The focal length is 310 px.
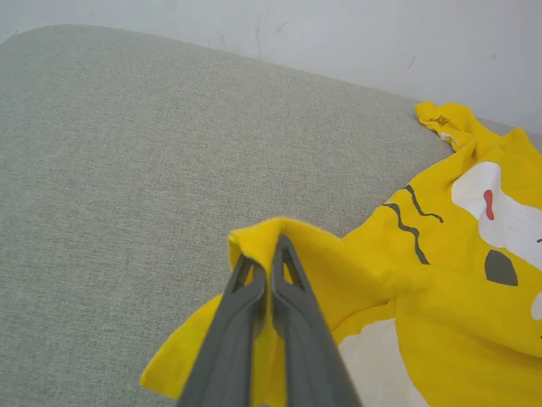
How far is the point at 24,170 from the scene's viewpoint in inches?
8.60

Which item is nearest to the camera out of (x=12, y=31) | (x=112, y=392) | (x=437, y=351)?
(x=112, y=392)

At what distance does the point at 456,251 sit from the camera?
216 mm

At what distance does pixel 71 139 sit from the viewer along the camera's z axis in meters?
0.242

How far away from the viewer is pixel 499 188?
264mm

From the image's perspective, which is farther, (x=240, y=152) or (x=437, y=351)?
(x=240, y=152)

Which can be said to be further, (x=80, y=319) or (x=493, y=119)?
(x=493, y=119)

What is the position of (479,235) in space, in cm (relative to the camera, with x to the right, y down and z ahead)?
(15.8, 2.5, 23.2)

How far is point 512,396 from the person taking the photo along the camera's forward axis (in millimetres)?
171

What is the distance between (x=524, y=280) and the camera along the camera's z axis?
0.216 m

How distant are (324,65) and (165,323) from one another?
0.499 meters

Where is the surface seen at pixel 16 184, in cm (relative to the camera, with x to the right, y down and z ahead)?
(-17.2, -1.2, 21.0)

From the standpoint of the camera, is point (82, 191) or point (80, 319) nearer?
point (80, 319)

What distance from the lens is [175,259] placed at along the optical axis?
19.2 centimetres

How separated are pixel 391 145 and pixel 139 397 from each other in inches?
11.04

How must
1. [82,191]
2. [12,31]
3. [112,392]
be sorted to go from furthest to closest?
1. [12,31]
2. [82,191]
3. [112,392]

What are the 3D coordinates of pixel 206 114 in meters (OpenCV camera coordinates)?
(-0.059, -0.080, 0.286)

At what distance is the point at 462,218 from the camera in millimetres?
234

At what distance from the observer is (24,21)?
1.726ft

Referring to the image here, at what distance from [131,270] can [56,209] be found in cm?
6.8

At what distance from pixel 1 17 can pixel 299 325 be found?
0.743 meters

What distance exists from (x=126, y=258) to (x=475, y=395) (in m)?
0.214

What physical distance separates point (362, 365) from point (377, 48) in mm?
498
